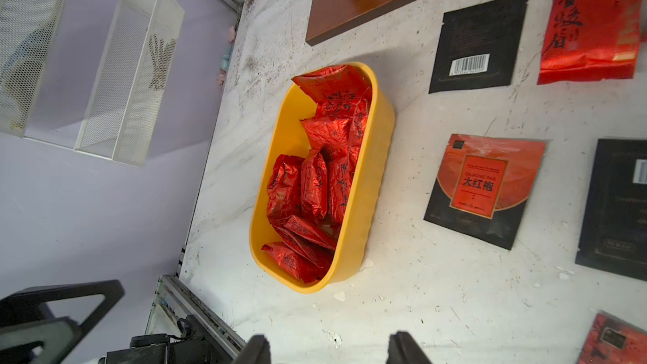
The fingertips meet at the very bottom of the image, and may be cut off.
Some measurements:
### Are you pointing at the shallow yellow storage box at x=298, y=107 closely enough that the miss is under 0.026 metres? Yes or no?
no

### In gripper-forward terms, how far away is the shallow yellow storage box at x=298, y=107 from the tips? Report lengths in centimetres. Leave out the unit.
33.3

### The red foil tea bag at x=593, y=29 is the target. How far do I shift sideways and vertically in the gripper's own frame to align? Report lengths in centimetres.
19.8 to the right, then 10.0 up

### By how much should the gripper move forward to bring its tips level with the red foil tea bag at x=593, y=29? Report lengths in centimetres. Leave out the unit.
17.1

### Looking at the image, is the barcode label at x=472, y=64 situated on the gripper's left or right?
right

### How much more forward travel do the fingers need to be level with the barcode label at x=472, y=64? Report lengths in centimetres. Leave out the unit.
23.9

